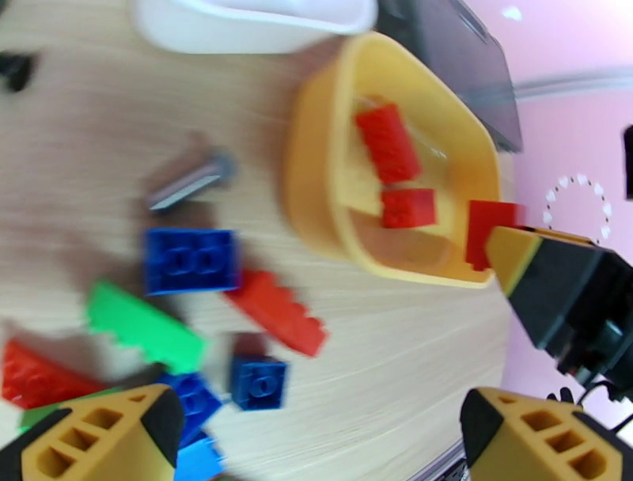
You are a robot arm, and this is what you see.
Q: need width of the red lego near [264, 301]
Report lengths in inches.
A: About 1 inch, judging by the image.
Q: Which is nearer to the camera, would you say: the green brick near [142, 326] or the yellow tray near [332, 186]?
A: The green brick, I think.
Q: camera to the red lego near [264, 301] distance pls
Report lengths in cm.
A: Its depth is about 18 centimeters.
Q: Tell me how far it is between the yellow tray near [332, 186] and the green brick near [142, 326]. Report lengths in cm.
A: My estimate is 11 centimeters.
